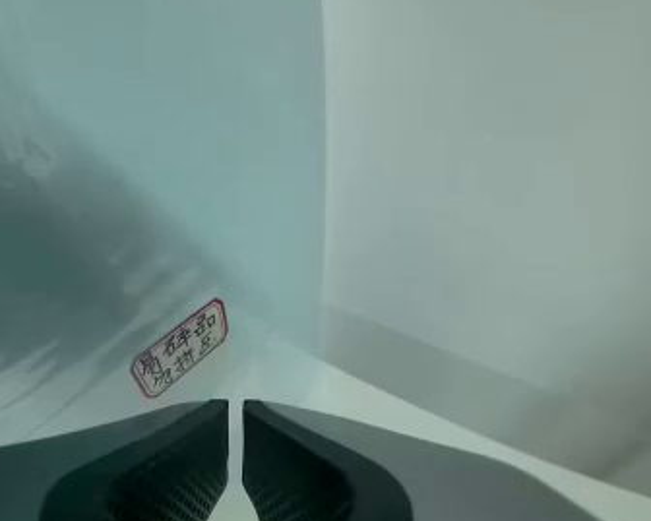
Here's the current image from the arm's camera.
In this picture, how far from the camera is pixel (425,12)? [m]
0.266 m.
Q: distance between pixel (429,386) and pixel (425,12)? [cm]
54.4 cm.
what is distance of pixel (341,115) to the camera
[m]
0.369 m.
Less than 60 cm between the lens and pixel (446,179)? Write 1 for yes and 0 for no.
1
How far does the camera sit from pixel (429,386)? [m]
0.510 m.
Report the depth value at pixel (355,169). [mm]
399 mm.
